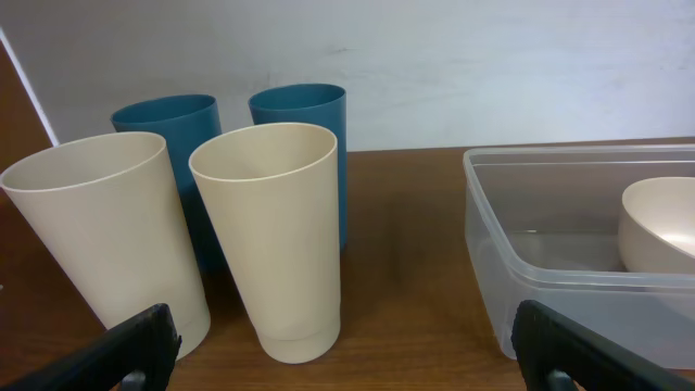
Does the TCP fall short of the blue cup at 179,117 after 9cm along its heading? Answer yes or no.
yes
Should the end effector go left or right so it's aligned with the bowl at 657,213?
My answer: right.
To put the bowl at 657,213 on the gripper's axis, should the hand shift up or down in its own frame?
Shift down.
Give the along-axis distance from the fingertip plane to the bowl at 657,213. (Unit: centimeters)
About 22.9cm.
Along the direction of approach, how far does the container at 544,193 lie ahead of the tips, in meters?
Approx. 0.259m.
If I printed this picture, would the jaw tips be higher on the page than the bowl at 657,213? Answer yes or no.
No.
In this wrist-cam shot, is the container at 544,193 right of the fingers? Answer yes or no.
yes
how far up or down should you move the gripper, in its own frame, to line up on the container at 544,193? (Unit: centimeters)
You'd move 8.6cm down.
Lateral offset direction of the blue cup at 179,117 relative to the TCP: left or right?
I'm going with left.
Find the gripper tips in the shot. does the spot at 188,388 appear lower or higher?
The spot at 188,388 is lower in the shot.
